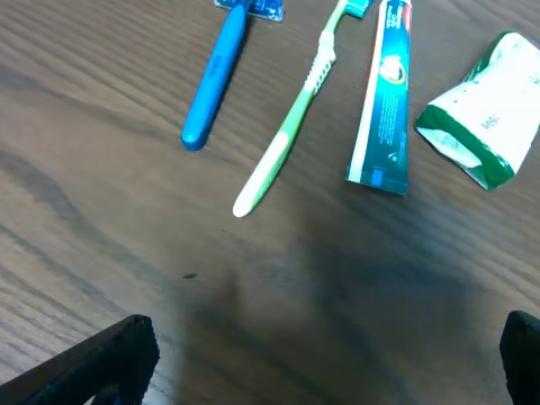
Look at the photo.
Input: What left-right and up-down translation of the end effector aligns it with the blue razor, leaving depth alone?
A. left by 0.05 meters; down by 0.05 meters
B. right by 0.05 meters; down by 0.05 meters
C. left by 0.05 meters; up by 0.05 meters
D. right by 0.05 meters; up by 0.05 meters
Output: C
Input: What left-right and up-down translation of the end effector aligns it with the green Dettol soap packet, leaving depth alone?
A. left by 0.08 meters; down by 0.03 meters
B. right by 0.08 meters; down by 0.03 meters
C. left by 0.08 meters; up by 0.03 meters
D. right by 0.08 meters; up by 0.03 meters
Output: D
Input: What left-right and up-down translation of the end effector aligns it with the toothpaste tube located at (378, 164), leaving depth alone?
A. right by 0.03 meters; up by 0.01 meters
B. left by 0.03 meters; up by 0.01 meters
Output: A
Input: how much further does the gripper need to advance to be level with the toothpaste tube located at (378, 164)
A. 0.11 meters
B. 0.37 meters
C. 0.20 meters
D. 0.67 meters
Output: A
Input: Teleop check — nudging the hand 0.09 meters forward, would it still be short of the blue razor?
A. Yes
B. No
Output: A
